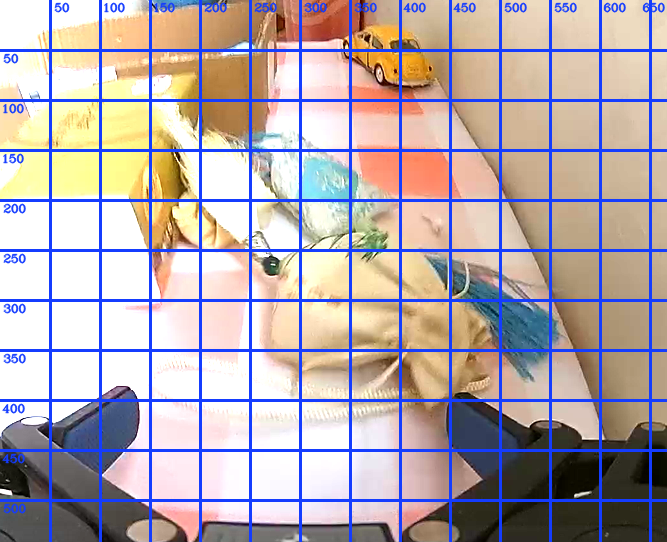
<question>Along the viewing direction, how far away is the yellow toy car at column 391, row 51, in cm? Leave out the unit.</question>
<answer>37.2</answer>
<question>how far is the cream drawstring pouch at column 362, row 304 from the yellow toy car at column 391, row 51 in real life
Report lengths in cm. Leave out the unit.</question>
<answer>29.1</answer>
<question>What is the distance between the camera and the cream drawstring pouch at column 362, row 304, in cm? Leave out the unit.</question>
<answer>16.1</answer>
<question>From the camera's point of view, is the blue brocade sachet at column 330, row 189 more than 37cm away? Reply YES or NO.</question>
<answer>NO.</answer>
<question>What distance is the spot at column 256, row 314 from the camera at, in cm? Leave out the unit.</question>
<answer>19.6</answer>
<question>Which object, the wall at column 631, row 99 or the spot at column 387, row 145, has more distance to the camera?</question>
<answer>spot at column 387, row 145</answer>
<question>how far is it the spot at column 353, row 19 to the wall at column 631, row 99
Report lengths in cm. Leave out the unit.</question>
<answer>79.5</answer>
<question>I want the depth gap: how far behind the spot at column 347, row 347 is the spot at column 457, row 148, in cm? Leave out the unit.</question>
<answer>14.7</answer>
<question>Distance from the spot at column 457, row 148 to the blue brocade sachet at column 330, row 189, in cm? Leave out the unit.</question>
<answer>12.0</answer>
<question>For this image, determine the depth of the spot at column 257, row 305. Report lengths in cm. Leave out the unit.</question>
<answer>19.9</answer>
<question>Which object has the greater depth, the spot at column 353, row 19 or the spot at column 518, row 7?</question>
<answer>spot at column 353, row 19</answer>
